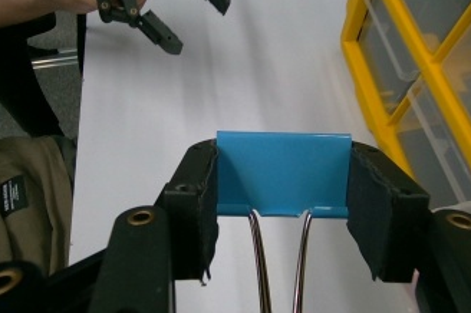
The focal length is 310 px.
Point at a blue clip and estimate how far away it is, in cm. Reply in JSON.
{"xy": [282, 170], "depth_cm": 8.5}
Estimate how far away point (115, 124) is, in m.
0.36
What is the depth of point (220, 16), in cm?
44.0
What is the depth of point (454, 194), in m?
0.24
